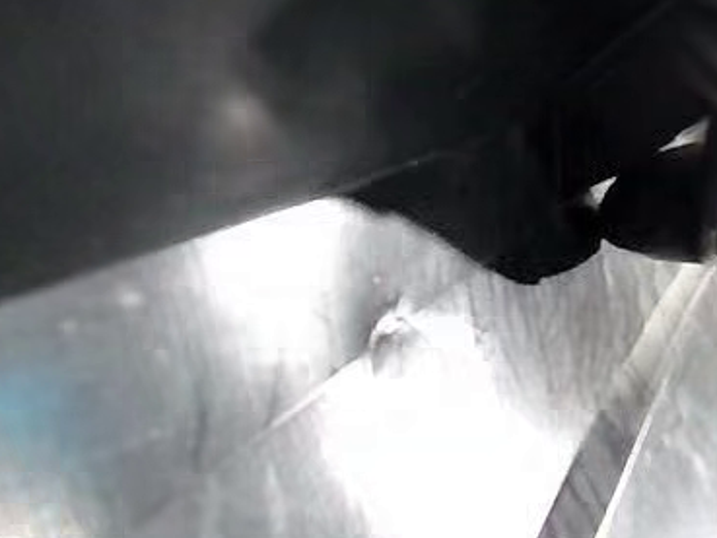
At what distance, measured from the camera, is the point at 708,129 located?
0.237ft

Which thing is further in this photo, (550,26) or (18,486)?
(550,26)

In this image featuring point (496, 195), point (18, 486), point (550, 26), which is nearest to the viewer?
point (18, 486)

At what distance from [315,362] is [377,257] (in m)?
0.02

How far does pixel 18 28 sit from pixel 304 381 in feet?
0.13

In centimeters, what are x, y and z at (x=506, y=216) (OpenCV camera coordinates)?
(2.5, -0.9, 9.6)

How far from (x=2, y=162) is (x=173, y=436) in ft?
0.08

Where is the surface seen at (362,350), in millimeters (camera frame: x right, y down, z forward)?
(1, 10, 71)

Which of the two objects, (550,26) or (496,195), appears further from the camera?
(496,195)

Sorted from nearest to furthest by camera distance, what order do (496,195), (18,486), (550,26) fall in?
(18,486) < (550,26) < (496,195)

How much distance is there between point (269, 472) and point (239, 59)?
0.04 m

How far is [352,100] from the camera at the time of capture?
60 mm

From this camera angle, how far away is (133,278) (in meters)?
0.06

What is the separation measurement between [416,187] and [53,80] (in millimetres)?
53

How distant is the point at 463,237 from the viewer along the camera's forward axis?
0.289 ft

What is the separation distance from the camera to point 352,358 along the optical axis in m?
0.07

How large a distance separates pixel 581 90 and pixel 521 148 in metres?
0.01

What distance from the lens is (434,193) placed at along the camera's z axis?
86mm

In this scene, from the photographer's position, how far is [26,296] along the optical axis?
2.04 inches

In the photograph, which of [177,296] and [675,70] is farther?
[675,70]

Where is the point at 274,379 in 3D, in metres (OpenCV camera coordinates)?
(-0.008, 0.011, 0.061)

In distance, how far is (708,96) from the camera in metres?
0.06

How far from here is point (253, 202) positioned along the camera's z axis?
6.5 centimetres
